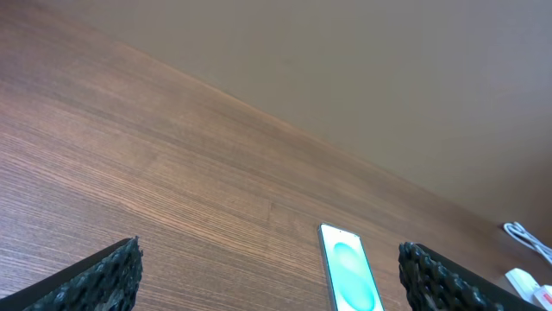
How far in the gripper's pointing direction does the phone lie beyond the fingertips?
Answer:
161 millimeters.
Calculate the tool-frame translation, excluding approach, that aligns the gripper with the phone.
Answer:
89 millimeters to the right / 210 millimeters down.
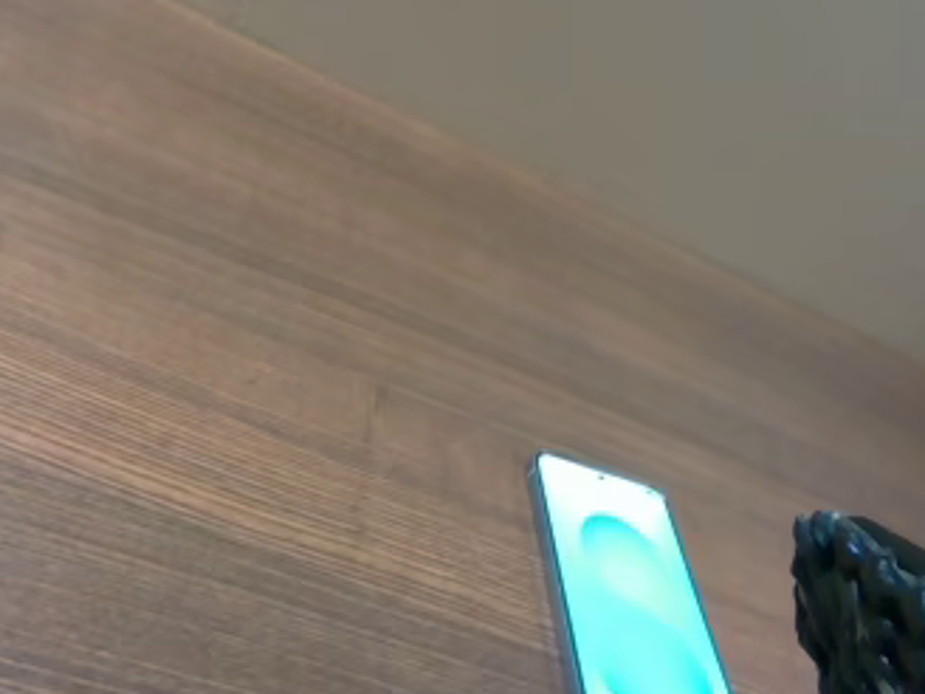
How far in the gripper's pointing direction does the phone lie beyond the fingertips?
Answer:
161 millimeters.
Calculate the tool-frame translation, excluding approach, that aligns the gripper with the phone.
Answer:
90 millimeters to the right / 212 millimeters down.
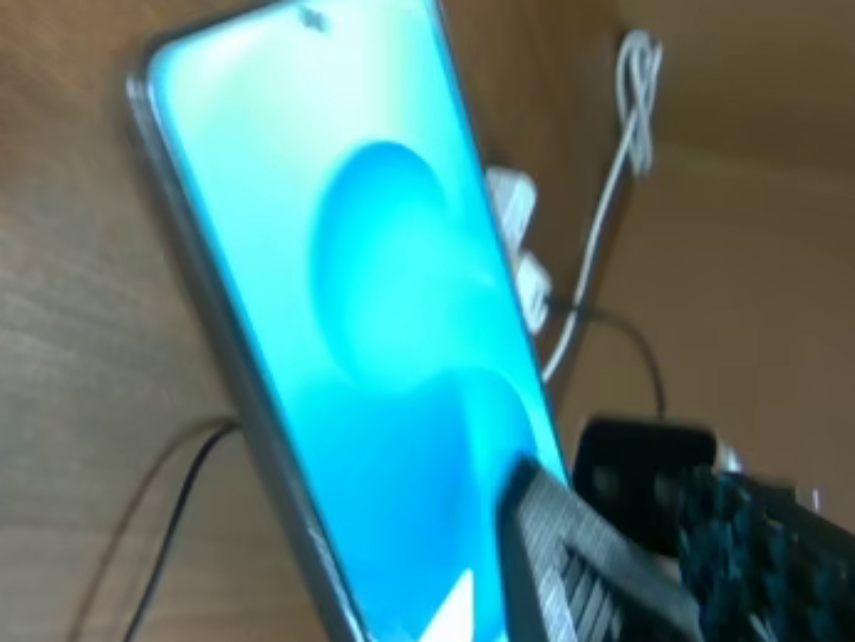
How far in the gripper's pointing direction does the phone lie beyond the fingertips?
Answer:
36 millimeters.
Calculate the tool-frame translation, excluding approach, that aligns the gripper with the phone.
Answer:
3 millimeters to the left / 38 millimeters up.
